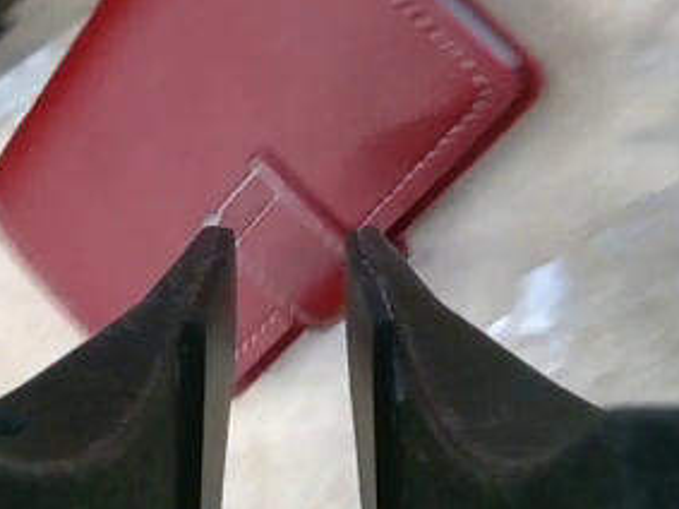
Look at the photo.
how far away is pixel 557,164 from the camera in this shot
177 millimetres or so.
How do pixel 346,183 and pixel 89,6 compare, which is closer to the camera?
Closer: pixel 346,183
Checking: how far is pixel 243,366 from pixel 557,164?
73 millimetres
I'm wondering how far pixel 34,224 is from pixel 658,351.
Looks like 129 millimetres.
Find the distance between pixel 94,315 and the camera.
Approximately 201 millimetres.
